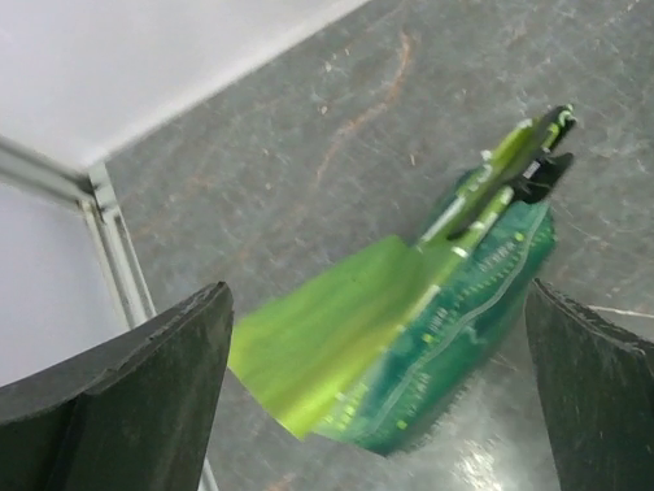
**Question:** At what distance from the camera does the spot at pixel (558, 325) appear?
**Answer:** 0.117 m

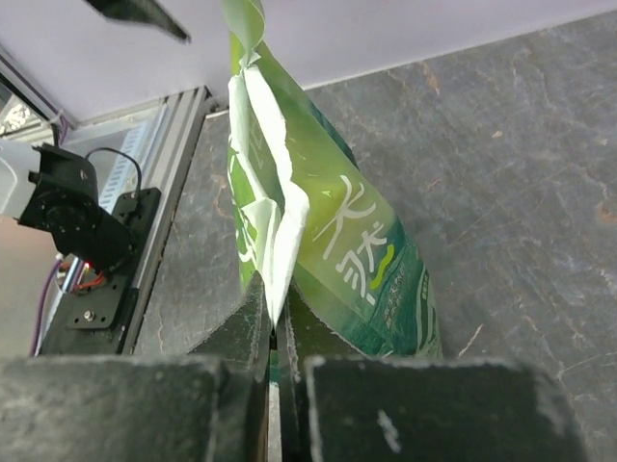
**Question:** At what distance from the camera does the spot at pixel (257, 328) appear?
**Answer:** 0.093 m

